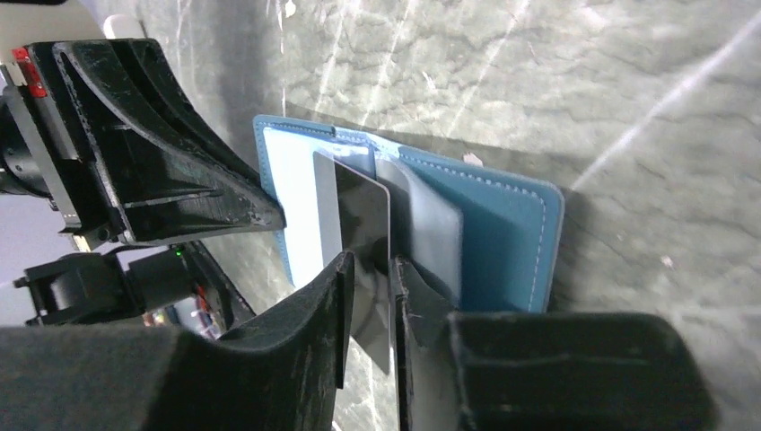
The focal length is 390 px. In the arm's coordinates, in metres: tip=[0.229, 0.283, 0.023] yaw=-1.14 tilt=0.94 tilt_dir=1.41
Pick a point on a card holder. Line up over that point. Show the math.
Card holder: pixel (508, 204)
Going straight down, the gripper lands at: (376, 261)
Error right in the image ≈ 0.049 m
Error up in the image ≈ 0.037 m
Image right, in the arm's axes = (cos(yaw), sin(yaw)) = (cos(-1.14), sin(-1.14)) = (0.418, -0.909)
Image up, in the arm's axes = (-sin(yaw), cos(yaw)) = (0.909, 0.418)
Move = error right * image right + error up * image up = 0.049 * (0.418, -0.909) + 0.037 * (0.909, 0.418) = (0.054, -0.029) m
Target = tip + move = (0.229, 0.283) + (0.054, -0.029) = (0.283, 0.254) m
Length of the move = sqrt(0.054^2 + (-0.029)^2) = 0.061 m
Lined up already (within 0.02 m)? 0.061 >= 0.02, so no
